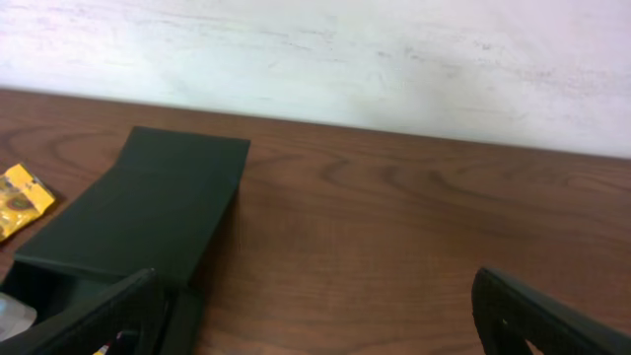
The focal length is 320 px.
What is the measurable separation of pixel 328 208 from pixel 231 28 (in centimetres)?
28.8

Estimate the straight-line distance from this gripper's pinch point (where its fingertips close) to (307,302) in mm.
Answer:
335

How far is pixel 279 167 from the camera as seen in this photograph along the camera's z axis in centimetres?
49.9

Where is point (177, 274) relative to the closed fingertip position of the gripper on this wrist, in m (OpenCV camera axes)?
(-0.145, 0.072, 0.250)

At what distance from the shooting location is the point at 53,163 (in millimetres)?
497

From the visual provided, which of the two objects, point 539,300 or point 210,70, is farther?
point 210,70

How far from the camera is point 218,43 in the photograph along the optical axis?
0.46m

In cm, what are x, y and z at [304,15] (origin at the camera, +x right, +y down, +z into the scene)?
(-1.1, -20.7, 41.1)

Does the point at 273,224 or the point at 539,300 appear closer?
the point at 539,300

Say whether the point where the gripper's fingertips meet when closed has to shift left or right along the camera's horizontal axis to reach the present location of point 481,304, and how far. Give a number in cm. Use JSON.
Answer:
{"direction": "right", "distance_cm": 4.8}

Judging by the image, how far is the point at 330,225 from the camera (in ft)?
1.49

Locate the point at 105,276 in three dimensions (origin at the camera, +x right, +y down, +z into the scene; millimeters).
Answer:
(-226, 110, 346)

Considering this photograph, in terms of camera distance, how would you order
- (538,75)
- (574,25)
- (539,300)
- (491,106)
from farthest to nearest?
(491,106), (538,75), (574,25), (539,300)

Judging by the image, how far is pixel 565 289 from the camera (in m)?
0.41

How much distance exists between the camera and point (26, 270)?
36.0 centimetres

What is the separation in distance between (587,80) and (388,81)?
262mm

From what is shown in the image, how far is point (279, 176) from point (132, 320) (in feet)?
1.34

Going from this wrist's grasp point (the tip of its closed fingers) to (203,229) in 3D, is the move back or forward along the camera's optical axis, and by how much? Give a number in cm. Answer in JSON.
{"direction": "forward", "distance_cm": 30.6}

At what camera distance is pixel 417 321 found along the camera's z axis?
395mm

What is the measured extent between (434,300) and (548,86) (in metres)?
0.34

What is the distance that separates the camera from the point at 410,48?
427mm

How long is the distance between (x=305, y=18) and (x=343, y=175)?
0.23 meters

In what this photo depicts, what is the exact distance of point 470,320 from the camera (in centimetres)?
39.6

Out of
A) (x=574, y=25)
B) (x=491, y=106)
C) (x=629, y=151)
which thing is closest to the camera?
(x=574, y=25)

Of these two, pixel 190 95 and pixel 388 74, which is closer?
pixel 388 74

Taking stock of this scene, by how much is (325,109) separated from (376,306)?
31.0 centimetres

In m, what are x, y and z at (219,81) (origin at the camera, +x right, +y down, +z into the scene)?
(-0.151, -0.153, 0.518)
